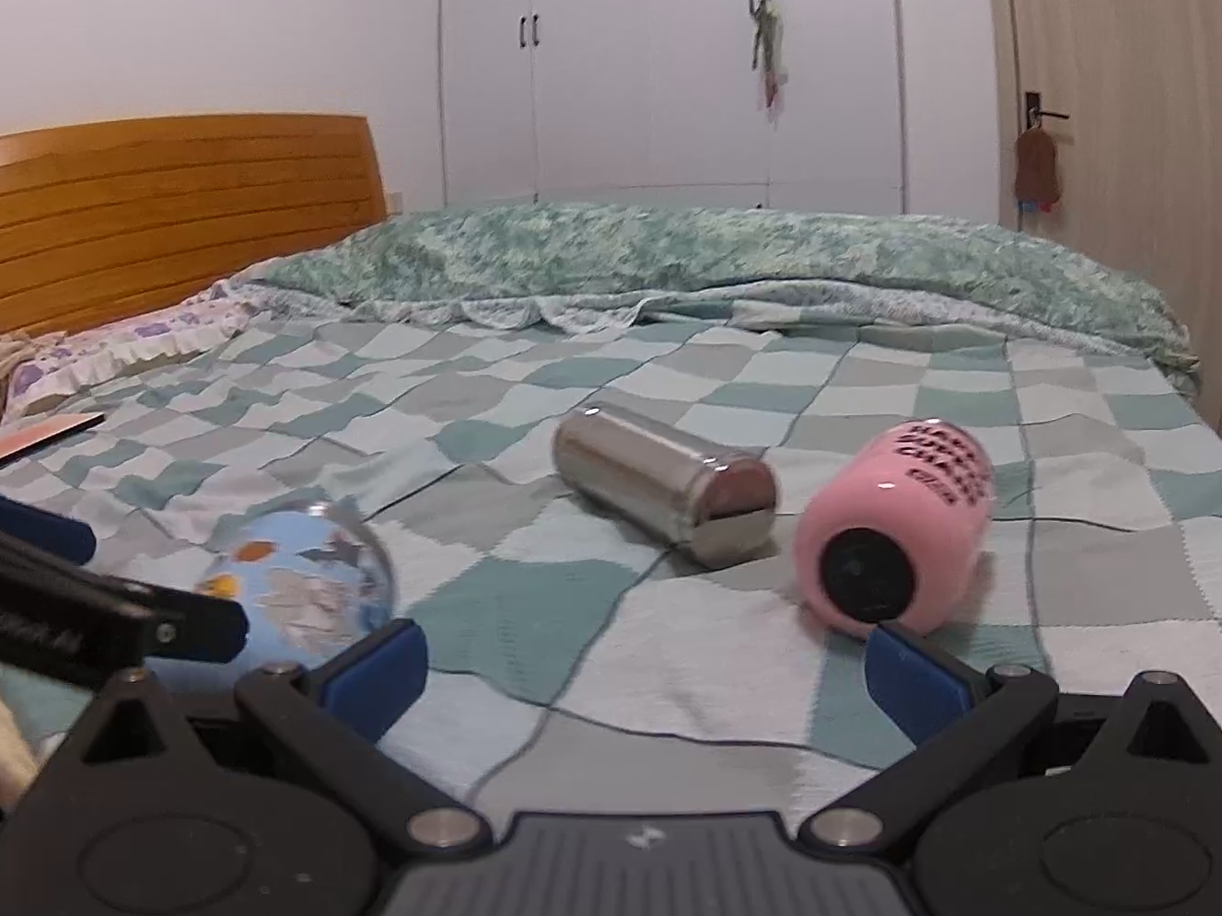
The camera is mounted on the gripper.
If the pink bottle at pixel (896, 527) were picked up and set down at the wooden headboard at pixel (140, 214), it would have traveled across the image to the left.
For the pink bottle at pixel (896, 527) versus the wooden headboard at pixel (140, 214) in the camera frame, the vertical direction is down.
From the pink bottle at pixel (896, 527), the spot where the steel bottle at pixel (664, 482) is lies, in the camera's frame, 9.3 cm left, 1.5 cm up and 10.1 cm forward.
The depth of the pink bottle at pixel (896, 527) relative to the wooden headboard at pixel (140, 214), from the camera's perspective: closer.
